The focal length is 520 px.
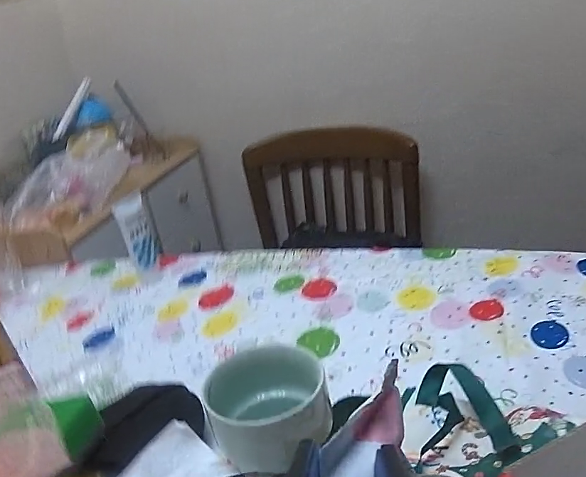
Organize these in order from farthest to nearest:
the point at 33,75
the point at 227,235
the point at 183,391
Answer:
the point at 227,235 > the point at 33,75 > the point at 183,391

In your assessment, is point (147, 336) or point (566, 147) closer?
point (147, 336)

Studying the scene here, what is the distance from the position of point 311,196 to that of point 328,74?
0.317 metres

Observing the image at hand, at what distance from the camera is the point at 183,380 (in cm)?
49.8

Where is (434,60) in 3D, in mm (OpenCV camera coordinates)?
(318, -427, 1173)

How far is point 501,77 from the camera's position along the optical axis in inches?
44.93

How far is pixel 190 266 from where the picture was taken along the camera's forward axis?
0.737m

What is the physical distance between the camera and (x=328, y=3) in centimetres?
118.0

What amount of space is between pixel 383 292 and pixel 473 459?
0.945 ft

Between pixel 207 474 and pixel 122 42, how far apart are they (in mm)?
1270

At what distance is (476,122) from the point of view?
120.2 cm

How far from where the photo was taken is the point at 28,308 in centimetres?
72.9

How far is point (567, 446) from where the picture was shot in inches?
8.36

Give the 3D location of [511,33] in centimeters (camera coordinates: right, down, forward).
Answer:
(48.4, -49.3, 109.3)

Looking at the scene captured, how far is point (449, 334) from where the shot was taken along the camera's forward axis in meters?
0.484

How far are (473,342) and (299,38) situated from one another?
3.196 feet

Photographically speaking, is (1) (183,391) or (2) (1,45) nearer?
(1) (183,391)

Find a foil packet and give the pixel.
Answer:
(360,465)
